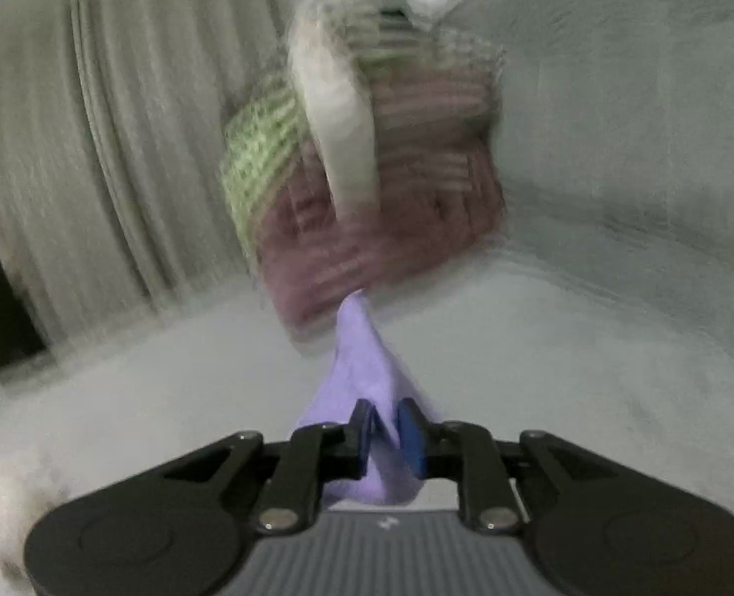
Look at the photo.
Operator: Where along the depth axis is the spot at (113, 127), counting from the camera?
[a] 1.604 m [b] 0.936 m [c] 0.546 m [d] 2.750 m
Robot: a
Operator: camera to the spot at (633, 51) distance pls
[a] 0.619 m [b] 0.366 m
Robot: b
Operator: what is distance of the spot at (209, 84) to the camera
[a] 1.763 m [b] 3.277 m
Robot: a
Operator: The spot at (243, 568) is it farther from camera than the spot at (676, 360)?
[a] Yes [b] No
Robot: b
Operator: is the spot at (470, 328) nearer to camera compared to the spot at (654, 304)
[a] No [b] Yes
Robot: a
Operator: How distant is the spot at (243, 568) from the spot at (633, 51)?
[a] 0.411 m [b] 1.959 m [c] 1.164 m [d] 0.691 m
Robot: d
